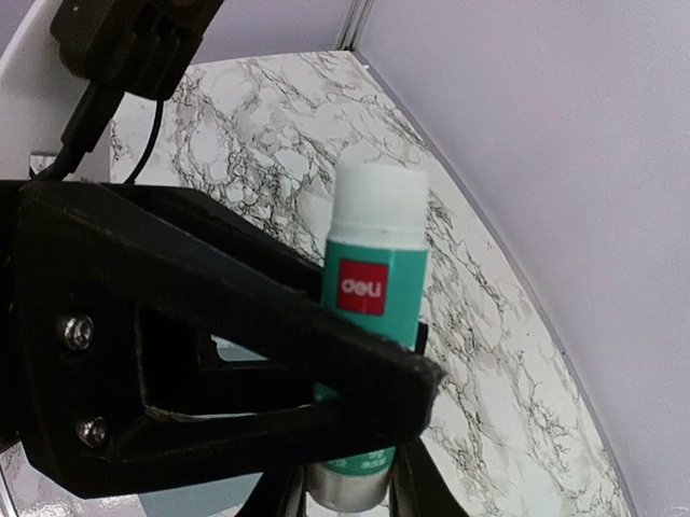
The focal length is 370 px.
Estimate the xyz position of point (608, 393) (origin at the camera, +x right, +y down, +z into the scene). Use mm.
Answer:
(422, 214, 442)

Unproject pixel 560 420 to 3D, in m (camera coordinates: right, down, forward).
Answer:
(0.317, 0.233, 0.426)

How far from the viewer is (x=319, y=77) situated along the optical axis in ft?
2.024

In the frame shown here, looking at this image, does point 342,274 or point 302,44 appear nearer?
point 342,274

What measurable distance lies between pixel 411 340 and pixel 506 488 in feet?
1.456

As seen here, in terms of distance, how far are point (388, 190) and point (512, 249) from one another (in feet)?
1.841

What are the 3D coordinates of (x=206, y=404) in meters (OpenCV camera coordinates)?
(-0.037, 0.043, 0.097)

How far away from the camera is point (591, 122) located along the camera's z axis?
38.1 cm

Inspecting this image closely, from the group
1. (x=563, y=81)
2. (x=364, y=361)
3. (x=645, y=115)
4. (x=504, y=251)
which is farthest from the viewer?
(x=504, y=251)

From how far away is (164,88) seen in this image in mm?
79

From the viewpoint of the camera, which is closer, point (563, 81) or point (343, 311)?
point (343, 311)

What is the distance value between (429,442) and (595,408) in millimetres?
319

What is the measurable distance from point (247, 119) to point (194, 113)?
0.081 metres

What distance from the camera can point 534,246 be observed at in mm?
518

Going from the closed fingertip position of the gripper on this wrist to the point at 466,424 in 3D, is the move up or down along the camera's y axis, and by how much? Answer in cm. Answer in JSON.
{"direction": "down", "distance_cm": 14.8}

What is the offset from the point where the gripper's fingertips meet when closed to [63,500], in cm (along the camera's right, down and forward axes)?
(-26.2, 18.2, 14.0)

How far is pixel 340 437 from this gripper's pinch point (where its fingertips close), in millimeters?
39

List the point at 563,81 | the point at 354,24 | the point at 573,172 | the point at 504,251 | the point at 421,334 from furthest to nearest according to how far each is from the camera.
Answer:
the point at 354,24 > the point at 504,251 > the point at 573,172 > the point at 563,81 > the point at 421,334

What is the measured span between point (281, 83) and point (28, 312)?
2.003 feet

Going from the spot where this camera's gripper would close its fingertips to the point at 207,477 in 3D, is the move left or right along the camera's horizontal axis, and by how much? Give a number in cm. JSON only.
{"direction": "left", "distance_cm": 2.6}

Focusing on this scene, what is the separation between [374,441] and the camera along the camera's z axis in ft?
0.199

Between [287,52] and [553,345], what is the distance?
2.409 ft

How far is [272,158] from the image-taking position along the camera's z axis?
49.4 centimetres

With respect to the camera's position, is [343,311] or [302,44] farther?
[302,44]

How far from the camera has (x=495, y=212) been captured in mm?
566

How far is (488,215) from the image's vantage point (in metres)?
0.574

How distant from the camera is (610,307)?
425 mm
